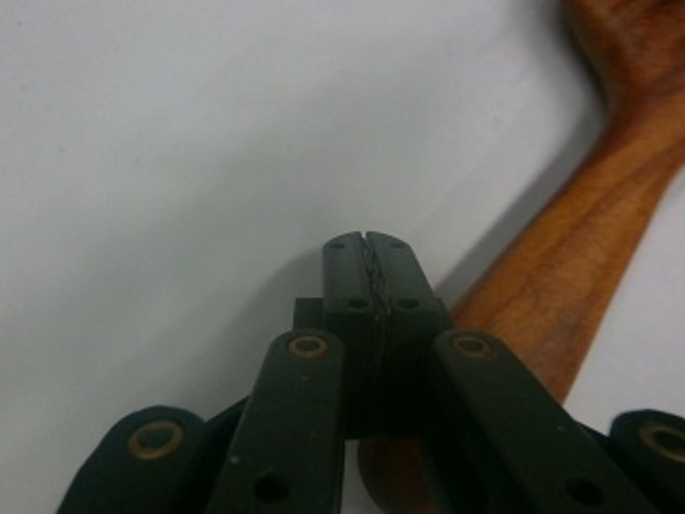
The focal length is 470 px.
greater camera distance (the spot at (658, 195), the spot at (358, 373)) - the spot at (658, 195)
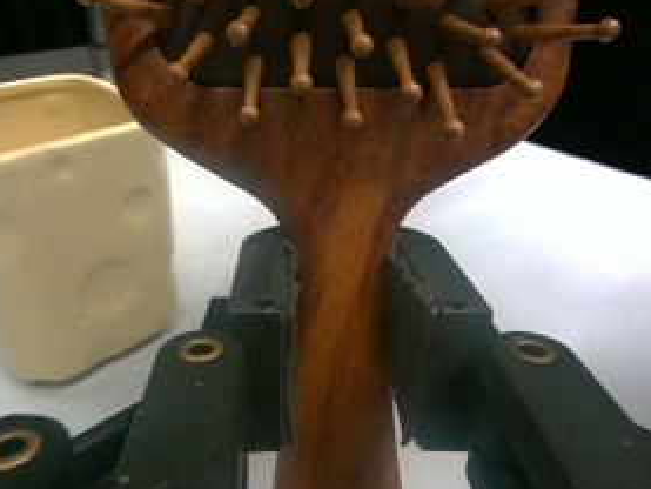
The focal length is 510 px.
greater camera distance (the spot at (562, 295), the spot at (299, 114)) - the spot at (562, 295)
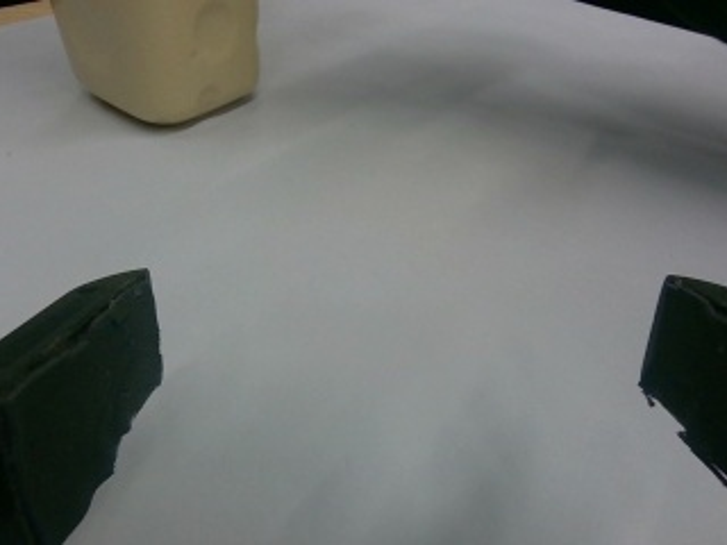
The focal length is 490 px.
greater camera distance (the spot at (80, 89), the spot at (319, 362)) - the spot at (80, 89)
